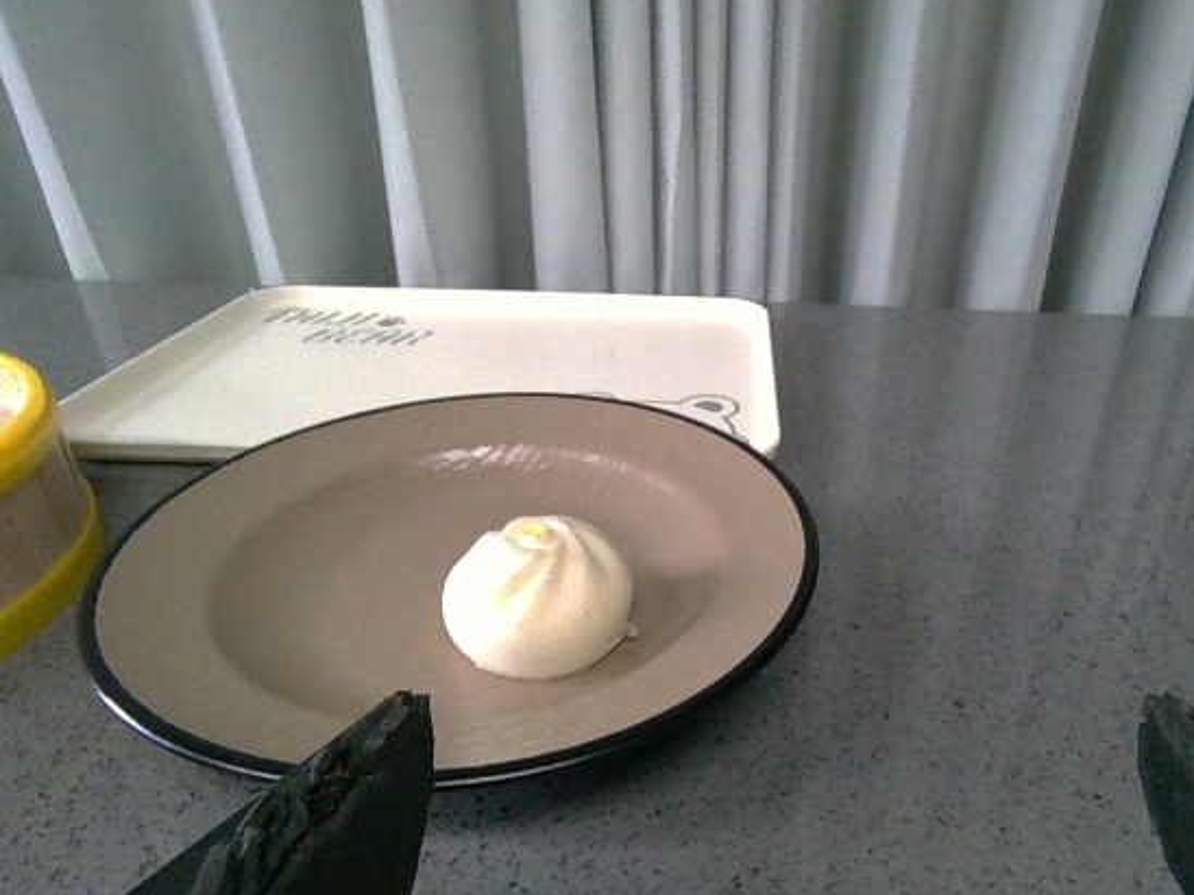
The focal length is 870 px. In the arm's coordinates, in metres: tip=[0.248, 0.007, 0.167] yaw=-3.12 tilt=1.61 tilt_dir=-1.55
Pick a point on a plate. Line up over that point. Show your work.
Plate: pixel (269, 602)
Spot straight below the gripper: below the image
Gap right in the image ≈ -0.154 m
Gap up in the image ≈ 0.164 m
Image right, in the arm's axes = (cos(yaw), sin(yaw)) = (cos(-3.12), sin(-3.12)) = (-1.000, -0.022)
Image up, in the arm's axes = (-sin(yaw), cos(yaw)) = (0.022, -1.000)
Move = gap right × image right + gap up × image up = -0.154 × (-1.000, -0.022) + 0.164 × (0.022, -1.000) = (0.158, -0.161) m
Target = tip + move = (0.248, 0.007) + (0.158, -0.161) = (0.406, -0.154) m
Length of the move = √(0.158² + (-0.161)²) = 0.226 m
Lined up before moving (within 0.02 m)? 0.226 ≥ 0.02, so no
